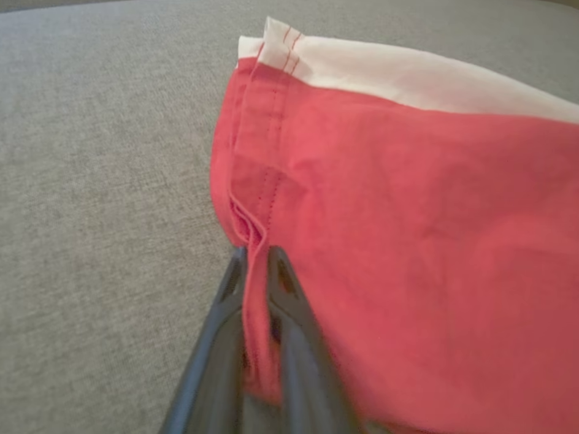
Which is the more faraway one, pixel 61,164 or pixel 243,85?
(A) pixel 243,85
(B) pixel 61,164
A
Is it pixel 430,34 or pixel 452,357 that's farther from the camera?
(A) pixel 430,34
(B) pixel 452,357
A
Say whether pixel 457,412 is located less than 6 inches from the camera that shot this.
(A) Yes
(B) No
A
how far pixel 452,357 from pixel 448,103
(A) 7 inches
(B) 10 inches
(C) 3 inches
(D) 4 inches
D
